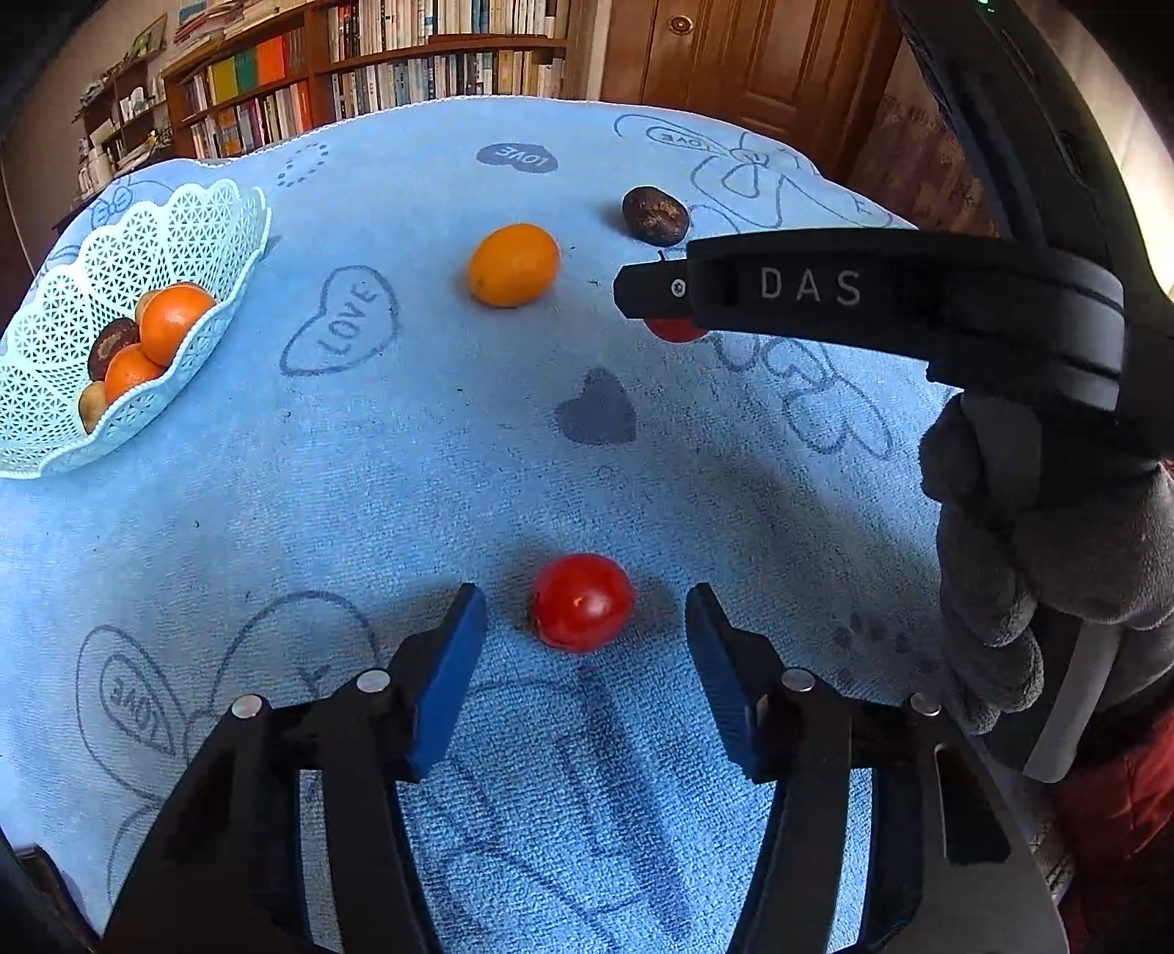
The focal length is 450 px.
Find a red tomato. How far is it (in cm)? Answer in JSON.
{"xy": [585, 597], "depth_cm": 10.8}
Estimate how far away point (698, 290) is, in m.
0.083
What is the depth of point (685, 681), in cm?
11.8
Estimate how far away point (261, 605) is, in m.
0.113
